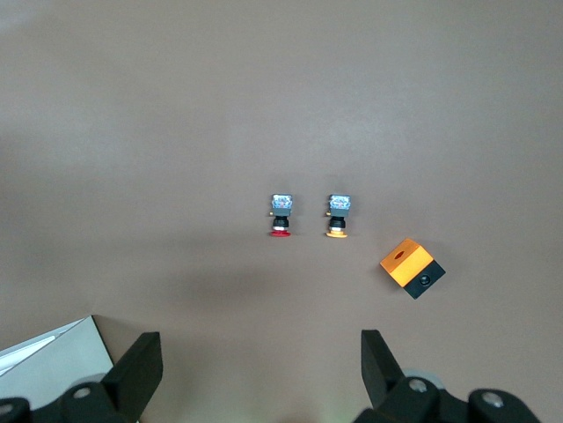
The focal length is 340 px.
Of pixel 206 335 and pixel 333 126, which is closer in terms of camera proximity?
pixel 333 126

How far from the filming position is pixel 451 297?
649mm

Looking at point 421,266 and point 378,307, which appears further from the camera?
point 378,307

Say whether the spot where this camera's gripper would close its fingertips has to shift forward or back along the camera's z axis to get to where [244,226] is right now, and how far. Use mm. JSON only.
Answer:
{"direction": "forward", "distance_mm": 489}

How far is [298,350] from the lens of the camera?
67.7 centimetres

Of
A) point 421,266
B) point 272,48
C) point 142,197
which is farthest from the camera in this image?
point 142,197

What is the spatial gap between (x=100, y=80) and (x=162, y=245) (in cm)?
33.0

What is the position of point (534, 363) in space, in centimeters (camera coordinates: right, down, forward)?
(48.9, 29.3, 65.7)

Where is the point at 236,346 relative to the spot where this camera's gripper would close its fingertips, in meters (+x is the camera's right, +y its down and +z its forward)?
(-0.084, 0.209, 0.518)

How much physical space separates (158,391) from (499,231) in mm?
746

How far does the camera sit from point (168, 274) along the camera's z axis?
0.671 meters

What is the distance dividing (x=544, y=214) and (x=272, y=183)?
50.8 centimetres

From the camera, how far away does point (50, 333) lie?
0.685 meters

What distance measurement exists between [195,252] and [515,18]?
712 millimetres

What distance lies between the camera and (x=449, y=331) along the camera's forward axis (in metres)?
0.657

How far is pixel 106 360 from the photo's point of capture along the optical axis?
0.673m

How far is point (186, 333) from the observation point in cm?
68.3

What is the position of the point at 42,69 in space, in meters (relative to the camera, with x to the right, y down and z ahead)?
(-0.453, -0.270, 0.635)

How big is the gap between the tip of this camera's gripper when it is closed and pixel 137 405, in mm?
58

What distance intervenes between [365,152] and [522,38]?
33.2 centimetres

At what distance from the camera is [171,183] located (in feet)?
2.134

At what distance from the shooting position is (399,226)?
63.8 centimetres

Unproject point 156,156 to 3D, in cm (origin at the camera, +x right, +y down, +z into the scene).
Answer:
(-24.2, -10.7, 64.5)

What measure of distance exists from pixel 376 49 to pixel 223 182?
1.202ft

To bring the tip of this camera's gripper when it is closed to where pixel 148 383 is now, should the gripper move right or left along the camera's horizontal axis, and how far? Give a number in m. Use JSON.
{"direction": "left", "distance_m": 0.046}

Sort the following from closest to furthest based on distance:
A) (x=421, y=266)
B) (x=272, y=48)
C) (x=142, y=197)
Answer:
(x=421, y=266), (x=272, y=48), (x=142, y=197)
